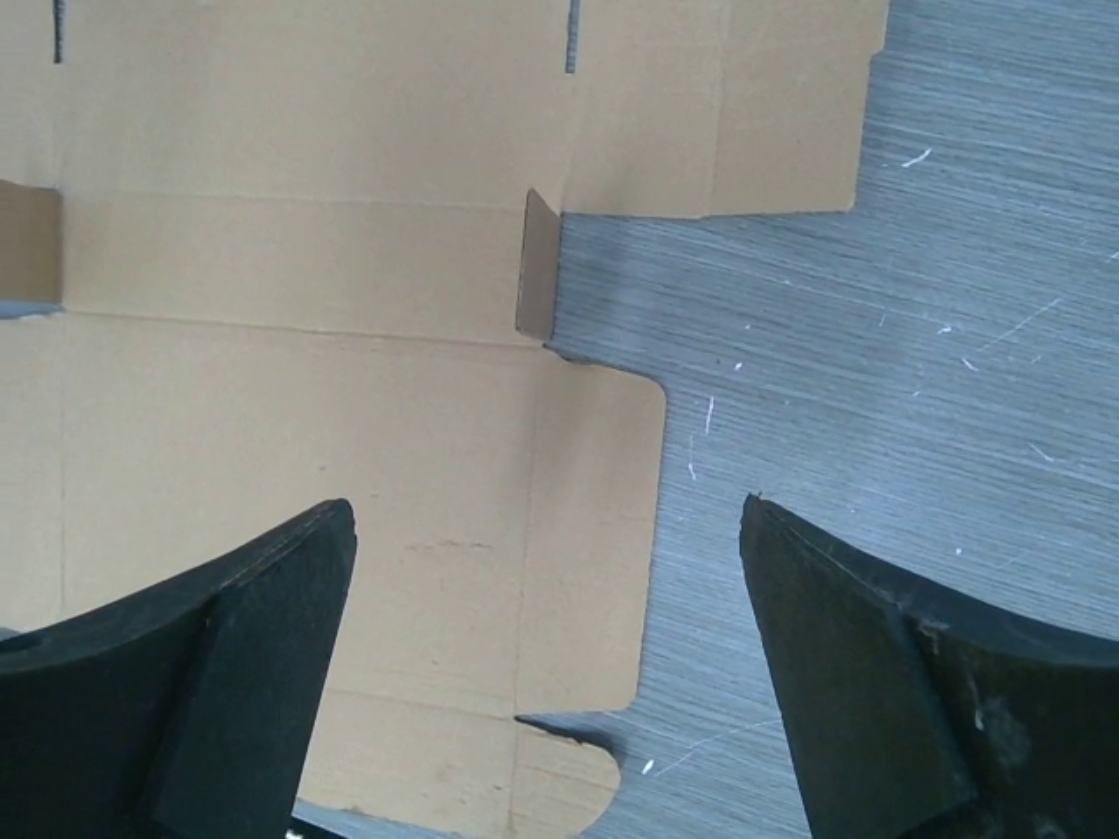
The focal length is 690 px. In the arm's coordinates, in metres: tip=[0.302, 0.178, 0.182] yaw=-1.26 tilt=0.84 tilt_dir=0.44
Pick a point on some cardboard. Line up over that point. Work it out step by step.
Cardboard: at (305, 243)
Where the gripper would land: (599, 450)
Offset right in the picture ~ -0.140 m
Offset up in the picture ~ 0.098 m
Picture right, in the arm's axes = (cos(yaw), sin(yaw)) = (cos(-1.26), sin(-1.26)) = (0.306, -0.952)
Picture up, in the arm's axes = (-sin(yaw), cos(yaw)) = (0.952, 0.306)
Move = offset right * picture right + offset up * picture up = -0.140 * (0.306, -0.952) + 0.098 * (0.952, 0.306) = (0.050, 0.163) m
Goal = tip + move = (0.302, 0.178) + (0.050, 0.163) = (0.352, 0.341) m
Length of the move = sqrt(0.050**2 + 0.163**2) = 0.170 m
Lined up before the move (within 0.02 m)? 0.170 >= 0.02, so no
